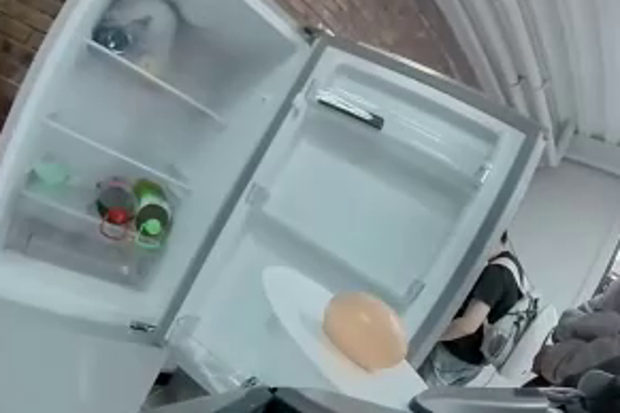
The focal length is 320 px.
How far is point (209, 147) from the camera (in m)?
0.849
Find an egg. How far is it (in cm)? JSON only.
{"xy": [363, 328], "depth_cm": 18.4}
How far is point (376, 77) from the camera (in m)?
0.570
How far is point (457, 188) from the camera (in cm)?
50.1
